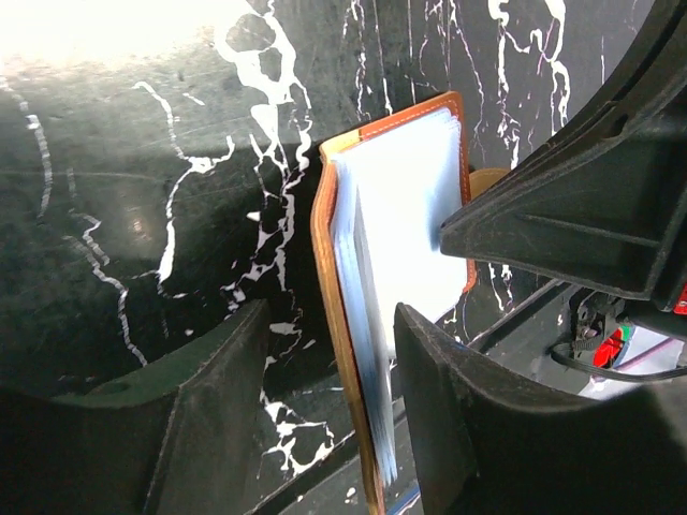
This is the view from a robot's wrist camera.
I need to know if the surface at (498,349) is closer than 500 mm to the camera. Yep.
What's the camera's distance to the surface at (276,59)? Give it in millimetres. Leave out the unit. 137
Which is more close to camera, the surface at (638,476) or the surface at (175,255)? surface at (638,476)
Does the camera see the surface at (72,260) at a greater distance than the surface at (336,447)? Nope.
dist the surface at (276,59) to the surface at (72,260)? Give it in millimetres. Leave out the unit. 88
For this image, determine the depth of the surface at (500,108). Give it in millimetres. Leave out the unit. 211
